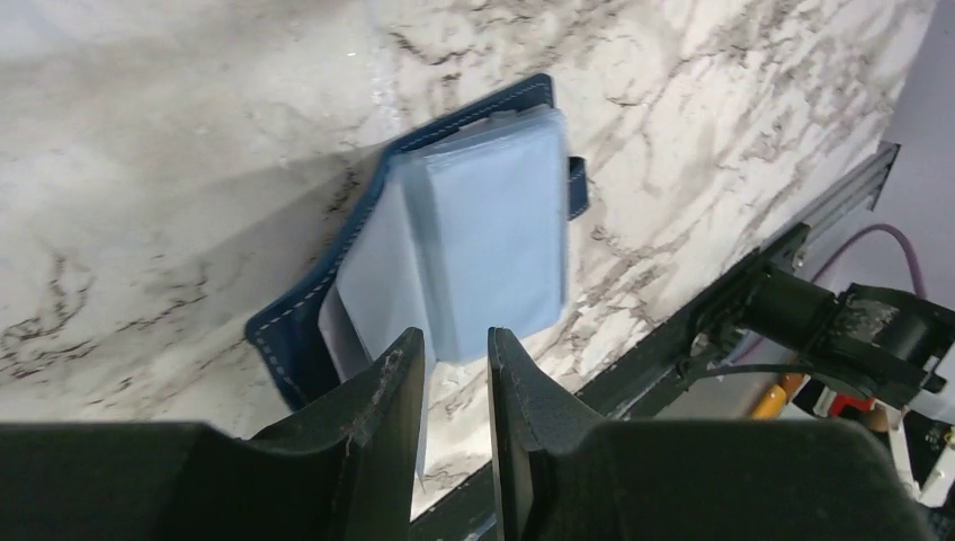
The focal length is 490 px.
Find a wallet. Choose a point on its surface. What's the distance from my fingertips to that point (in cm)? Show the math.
Where the fingertips would meet: pixel (458, 338), depth ≈ 14.9 cm
Wallet: pixel (436, 186), depth ≈ 16.2 cm
Ahead = object depth - fingertip depth = 16.2 - 14.9 = 1.3 cm
Right of the fingertips ≈ -0.8 cm
Down from the fingertips ≈ -4.9 cm
Straight-line distance = √(ahead² + right² + down²) = √(1.3² + (-0.8)² + (-4.9)²) = 5.1 cm
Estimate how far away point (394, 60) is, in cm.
15.1
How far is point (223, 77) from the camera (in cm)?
12.4
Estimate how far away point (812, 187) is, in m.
0.469
